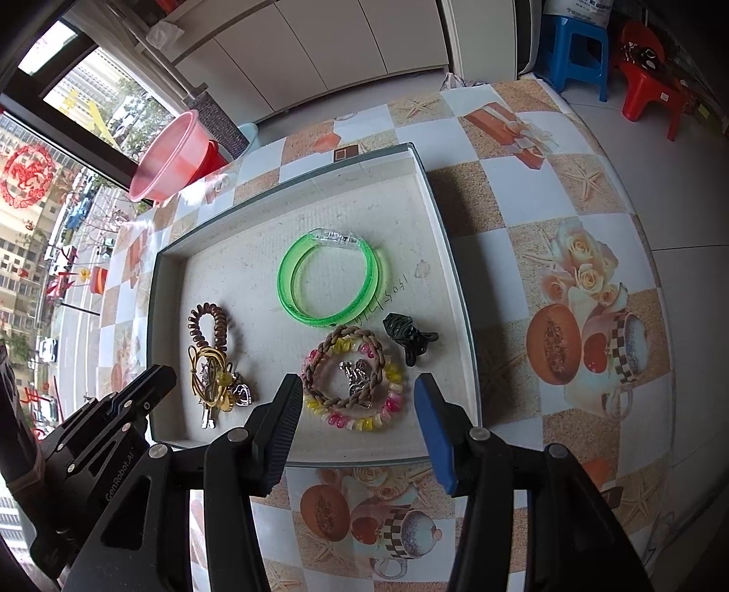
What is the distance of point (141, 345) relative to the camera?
0.287 metres

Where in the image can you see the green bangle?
(331, 285)

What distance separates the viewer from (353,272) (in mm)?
206

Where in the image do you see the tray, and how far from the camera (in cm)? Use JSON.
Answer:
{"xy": [438, 219], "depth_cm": 16.4}

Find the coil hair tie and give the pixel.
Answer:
(212, 326)

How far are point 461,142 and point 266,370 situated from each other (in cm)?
25.7

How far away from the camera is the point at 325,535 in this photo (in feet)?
0.555

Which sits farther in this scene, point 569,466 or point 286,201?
point 286,201

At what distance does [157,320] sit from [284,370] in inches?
6.71

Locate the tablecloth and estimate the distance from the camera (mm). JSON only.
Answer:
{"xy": [570, 283], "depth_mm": 152}

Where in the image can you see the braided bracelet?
(349, 369)

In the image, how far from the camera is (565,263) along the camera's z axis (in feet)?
0.511

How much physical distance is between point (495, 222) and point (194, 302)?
0.951ft

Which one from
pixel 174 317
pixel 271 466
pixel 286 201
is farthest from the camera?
pixel 174 317

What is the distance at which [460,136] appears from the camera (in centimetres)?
20.5

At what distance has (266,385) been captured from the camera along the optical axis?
0.688 ft

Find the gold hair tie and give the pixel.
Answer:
(211, 375)

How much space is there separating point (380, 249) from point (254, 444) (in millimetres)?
163

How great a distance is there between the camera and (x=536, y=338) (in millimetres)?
157

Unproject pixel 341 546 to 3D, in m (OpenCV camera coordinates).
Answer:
(-0.013, 0.186, 0.163)

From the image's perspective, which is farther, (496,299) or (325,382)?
(325,382)

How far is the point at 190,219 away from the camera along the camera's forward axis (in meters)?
0.307

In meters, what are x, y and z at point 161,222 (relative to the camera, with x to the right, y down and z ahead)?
(-0.300, -0.137, 0.336)
